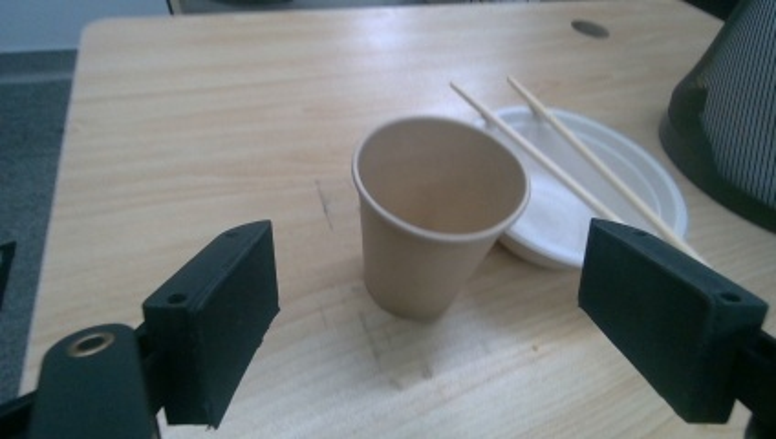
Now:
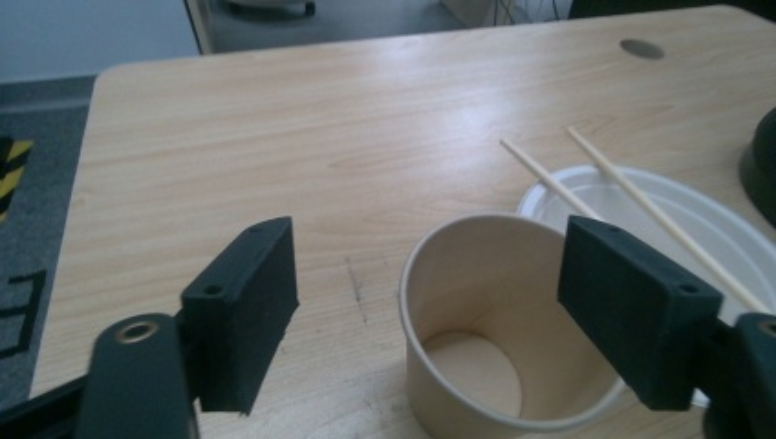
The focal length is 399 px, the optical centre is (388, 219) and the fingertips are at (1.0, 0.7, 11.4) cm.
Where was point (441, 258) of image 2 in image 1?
[389, 154]
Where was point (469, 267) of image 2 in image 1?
[414, 168]
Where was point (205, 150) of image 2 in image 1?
[190, 94]
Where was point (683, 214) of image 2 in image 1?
[603, 150]
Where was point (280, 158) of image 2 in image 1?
[259, 102]
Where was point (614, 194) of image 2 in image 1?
[546, 131]
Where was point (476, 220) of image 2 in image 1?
[417, 120]
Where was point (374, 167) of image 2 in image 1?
[343, 112]
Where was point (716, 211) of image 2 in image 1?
[632, 150]
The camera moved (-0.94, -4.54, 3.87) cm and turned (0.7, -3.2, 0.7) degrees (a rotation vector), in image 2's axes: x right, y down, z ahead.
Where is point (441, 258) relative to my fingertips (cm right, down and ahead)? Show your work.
Same point in image 1: (389, 154)
Lens distortion: small
With the camera's turn undone = (389, 154) rotated by (-0.7, 3.2, -0.7) degrees = (411, 159)
Disparity in y = 159 - 258 = -99 px
Pixels from centre = 159 - 219 = -60 px
Depth = (focal length * move down - pixels from centre * move ahead) / disparity = (399 * (-4.54) - (-60) * 3.87) / (-99) = (-1811.46 - (-232.2)) / (-99) = -1579.26 / (-99) = 16.0 cm
Right of the camera = (x - centre x) * depth / focal length = (441 - 388) * 16.0 / 399 = 2.1 cm
Down from the camera = (y - centre y) * depth / focal length = (258 - 219) * 16.0 / 399 = 1.6 cm
From the fingertips = (right, down, depth) - fingertips = (2.1, 1.6, 16.0) - (1.0, 0.7, 11.4) = (1.1, 0.9, 4.6) cm
Would closing now pinch that exact spot? no
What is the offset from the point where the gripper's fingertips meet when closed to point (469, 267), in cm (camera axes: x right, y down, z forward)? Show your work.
Same point in image 1: (414, 168)
Lens distortion: small
With the camera's turn undone = (414, 168) rotated by (-0.7, 3.2, -0.7) degrees = (436, 172)
Disparity in y = 172 - 267 = -95 px
Pixels from centre = 172 - 219 = -47 px
Depth = (focal length * move down - pixels from centre * move ahead) / disparity = (399 * (-4.54) - (-47) * 3.87) / (-95) = (-1811.46 - (-181.89)) / (-95) = -1629.57 / (-95) = 17.2 cm
Right of the camera = (x - centre x) * depth / focal length = (469 - 388) * 17.2 / 399 = 3.5 cm
Down from the camera = (y - centre y) * depth / focal length = (267 - 219) * 17.2 / 399 = 2.1 cm
From the fingertips = (right, down, depth) - fingertips = (3.5, 2.1, 17.2) - (1.0, 0.7, 11.4) = (2.5, 1.4, 5.8) cm
Would closing now pinch that exact spot? no
